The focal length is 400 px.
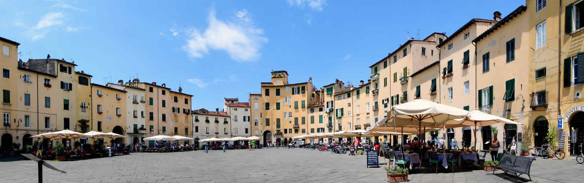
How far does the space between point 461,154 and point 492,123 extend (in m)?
2.17

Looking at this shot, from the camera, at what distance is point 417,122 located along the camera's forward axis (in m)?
15.9

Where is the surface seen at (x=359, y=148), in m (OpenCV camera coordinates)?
(5.49, 4.66, 32.84)

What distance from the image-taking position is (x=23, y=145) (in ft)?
123

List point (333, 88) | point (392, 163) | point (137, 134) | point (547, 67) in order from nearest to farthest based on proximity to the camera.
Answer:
point (392, 163)
point (547, 67)
point (137, 134)
point (333, 88)

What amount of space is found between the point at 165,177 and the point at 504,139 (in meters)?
21.2

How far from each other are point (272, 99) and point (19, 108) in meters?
45.8

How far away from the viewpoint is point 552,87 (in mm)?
20590

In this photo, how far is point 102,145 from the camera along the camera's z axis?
3515 cm

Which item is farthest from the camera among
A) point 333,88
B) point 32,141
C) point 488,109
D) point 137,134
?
point 333,88

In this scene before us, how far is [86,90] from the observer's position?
155ft

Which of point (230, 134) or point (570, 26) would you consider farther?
point (230, 134)

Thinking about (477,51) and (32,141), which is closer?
(477,51)

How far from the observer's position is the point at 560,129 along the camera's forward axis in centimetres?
2013

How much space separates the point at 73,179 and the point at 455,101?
89.6ft

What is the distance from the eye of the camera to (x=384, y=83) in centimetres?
4852

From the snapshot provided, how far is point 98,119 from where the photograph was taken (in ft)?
161

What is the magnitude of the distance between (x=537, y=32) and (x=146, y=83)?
51.3 m

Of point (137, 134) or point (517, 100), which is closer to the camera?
point (517, 100)

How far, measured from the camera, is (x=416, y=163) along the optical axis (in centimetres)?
1409

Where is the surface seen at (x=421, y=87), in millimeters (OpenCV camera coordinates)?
(12458, -358, 38721)

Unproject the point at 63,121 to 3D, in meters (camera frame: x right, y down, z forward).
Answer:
(-24.52, 3.19, 42.55)

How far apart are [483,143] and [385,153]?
9.12 m
